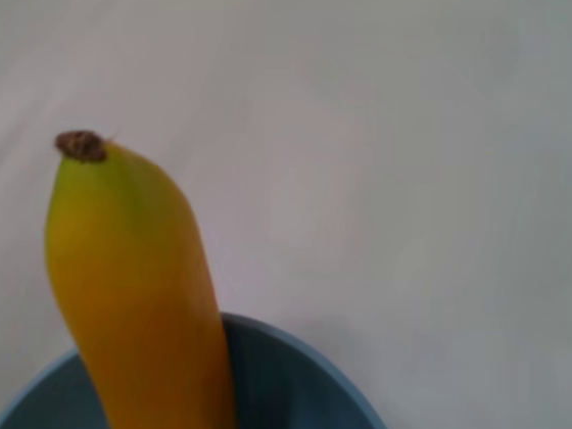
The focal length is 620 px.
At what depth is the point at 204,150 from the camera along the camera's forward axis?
0.995 ft

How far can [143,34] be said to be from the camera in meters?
0.34

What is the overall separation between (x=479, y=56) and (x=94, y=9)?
217mm

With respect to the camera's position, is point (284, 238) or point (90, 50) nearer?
point (284, 238)

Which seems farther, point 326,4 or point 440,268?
point 326,4

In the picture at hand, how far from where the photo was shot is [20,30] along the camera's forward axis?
369 millimetres

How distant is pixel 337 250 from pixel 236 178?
6.4cm

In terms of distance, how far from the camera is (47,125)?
332mm

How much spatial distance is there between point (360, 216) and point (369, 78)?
73 mm

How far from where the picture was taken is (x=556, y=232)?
0.24 metres

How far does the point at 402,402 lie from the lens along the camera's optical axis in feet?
0.74

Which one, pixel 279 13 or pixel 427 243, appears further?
pixel 279 13

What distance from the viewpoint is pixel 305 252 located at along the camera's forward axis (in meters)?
0.27

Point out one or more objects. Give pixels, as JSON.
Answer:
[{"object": "bowl", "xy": [299, 403]}, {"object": "banana", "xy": [141, 307]}]

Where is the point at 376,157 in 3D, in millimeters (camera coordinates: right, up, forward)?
(41, 26, 278)

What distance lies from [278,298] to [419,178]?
3.17 inches

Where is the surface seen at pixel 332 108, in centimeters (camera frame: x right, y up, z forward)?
(2.2, 5.1, 29.5)

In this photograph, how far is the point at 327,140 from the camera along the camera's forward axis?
11.33 inches
